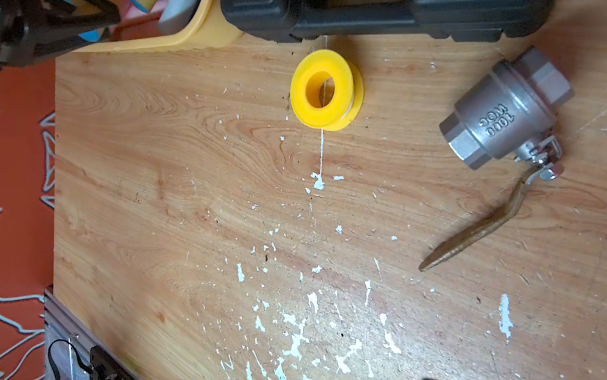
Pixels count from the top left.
What's the distance to the spot at <182, 121> from the camera position? In mm, please.
Answer:
420 mm
I'd like the distance from the camera to the steel valve near <506, 110>. In mm, please.
Answer:
192 mm
What is the distance between the camera and the spot at <433, 233>? In mm, please.
Answer:
258 mm
Which is the closer of the two, the spot at <143, 195> or the spot at <259, 171>?
Answer:
the spot at <259, 171>
